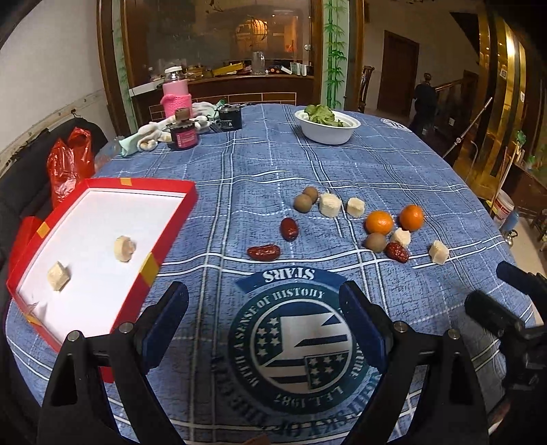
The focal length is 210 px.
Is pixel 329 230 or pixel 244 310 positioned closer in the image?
pixel 244 310

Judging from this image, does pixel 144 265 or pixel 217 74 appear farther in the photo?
pixel 217 74

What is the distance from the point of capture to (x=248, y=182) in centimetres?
30.3

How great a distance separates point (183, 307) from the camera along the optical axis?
3.84 inches

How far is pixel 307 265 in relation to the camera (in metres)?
0.205

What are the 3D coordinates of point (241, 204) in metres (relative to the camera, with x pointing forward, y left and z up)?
(0.269, 0.028, 0.025)

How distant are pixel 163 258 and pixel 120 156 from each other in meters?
0.364

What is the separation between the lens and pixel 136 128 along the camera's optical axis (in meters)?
1.376

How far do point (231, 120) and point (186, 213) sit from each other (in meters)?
0.316

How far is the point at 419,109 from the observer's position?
2.166 meters

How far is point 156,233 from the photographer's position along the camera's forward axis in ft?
0.769

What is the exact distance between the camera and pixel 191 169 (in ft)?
1.112

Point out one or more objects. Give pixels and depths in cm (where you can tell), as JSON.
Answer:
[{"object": "pink-sleeved bottle", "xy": [176, 96], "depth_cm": 43.7}, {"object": "red-rimmed white tray", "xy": [172, 227], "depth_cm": 22.3}, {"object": "red plastic bag", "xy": [69, 164]}]

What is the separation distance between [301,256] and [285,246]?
2.0 cm

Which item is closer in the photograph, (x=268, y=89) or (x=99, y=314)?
(x=99, y=314)

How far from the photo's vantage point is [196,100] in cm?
107.7

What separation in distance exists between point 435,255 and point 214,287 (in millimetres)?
255

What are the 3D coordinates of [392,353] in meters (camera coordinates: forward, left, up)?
(0.055, -0.047, -0.046)
